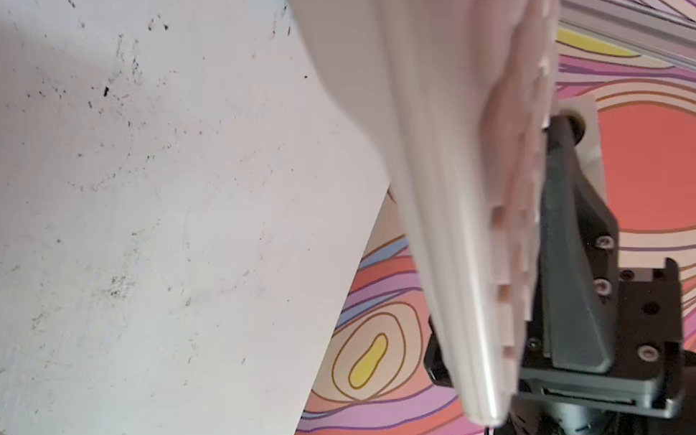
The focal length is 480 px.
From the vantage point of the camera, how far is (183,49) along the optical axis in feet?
0.926

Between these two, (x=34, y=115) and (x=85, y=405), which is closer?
(x=34, y=115)

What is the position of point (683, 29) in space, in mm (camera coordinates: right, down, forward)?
(393, -202, 562)

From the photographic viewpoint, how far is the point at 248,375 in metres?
0.481

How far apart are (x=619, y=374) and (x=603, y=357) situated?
0.040 feet

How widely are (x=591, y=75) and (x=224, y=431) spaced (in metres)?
0.591

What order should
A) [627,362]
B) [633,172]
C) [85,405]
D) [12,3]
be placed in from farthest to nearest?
[633,172] > [85,405] > [12,3] > [627,362]

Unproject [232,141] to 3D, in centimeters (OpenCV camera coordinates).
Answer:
(-7.6, -4.5, 34.3)

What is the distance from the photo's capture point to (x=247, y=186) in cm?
37.5

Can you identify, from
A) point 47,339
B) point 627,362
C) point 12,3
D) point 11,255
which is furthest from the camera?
point 47,339

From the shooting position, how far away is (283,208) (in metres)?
0.428

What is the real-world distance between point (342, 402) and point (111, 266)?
51.1cm

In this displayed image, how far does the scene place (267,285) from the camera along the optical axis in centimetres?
45.3

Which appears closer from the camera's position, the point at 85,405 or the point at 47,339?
the point at 47,339

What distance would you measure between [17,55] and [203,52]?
0.327 ft

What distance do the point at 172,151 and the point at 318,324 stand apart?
34.0 cm

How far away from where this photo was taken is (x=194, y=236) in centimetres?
34.3

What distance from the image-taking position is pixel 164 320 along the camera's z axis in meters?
0.344

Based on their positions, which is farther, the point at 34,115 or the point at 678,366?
the point at 34,115

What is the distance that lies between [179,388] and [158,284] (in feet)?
0.347

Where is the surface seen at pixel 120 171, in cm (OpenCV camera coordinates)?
(-12.0, -2.0, 27.4)

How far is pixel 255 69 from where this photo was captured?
340 mm

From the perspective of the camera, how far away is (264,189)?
0.396 m
